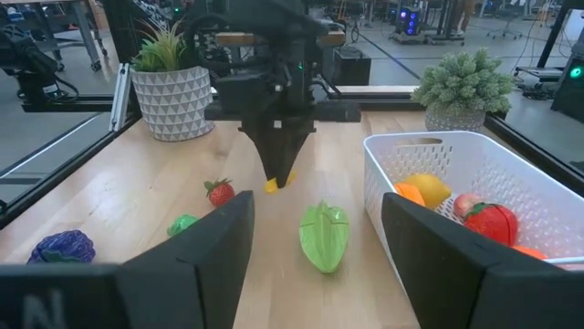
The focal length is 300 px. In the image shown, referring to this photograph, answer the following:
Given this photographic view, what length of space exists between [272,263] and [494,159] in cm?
27.7

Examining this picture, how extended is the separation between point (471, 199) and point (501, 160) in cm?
5.8

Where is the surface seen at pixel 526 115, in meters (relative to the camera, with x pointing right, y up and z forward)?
(2.250, 0.445, 2.788)

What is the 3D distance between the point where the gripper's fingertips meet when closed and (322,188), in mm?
302

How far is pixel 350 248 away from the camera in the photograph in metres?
0.315

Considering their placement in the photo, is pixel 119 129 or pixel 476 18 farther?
pixel 476 18

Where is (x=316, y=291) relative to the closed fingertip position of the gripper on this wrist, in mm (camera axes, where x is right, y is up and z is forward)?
(13, -99, 162)

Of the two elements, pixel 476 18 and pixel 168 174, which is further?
pixel 476 18

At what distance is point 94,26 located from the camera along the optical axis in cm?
415.0

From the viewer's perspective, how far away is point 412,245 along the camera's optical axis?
87 mm

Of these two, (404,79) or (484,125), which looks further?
(404,79)

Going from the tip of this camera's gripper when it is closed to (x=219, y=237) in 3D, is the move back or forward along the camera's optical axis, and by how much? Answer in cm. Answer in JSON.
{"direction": "back", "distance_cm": 4.0}

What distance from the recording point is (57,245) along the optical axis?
0.260 metres

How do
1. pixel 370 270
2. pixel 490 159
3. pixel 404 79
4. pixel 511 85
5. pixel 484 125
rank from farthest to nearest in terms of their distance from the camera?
pixel 404 79 → pixel 484 125 → pixel 511 85 → pixel 490 159 → pixel 370 270

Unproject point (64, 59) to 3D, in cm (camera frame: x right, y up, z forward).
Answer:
(-325.3, 146.9, 419.8)

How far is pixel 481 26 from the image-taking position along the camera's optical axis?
4644 millimetres

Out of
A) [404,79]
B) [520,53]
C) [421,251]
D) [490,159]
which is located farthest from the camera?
[520,53]

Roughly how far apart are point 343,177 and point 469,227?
174 mm

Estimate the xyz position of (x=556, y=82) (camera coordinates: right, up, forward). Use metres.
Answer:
(2.915, 0.874, 3.215)

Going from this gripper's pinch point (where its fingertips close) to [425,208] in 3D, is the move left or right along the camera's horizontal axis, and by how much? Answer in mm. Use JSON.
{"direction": "right", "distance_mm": 31}

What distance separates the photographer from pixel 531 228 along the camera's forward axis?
0.296 metres

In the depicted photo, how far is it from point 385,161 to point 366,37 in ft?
16.343

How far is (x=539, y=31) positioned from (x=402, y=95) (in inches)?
187.37

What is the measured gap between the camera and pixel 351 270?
0.949ft

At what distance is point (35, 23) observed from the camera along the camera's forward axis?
3712mm

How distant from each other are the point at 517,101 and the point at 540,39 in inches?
55.72

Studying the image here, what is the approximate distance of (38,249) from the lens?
0.255 meters
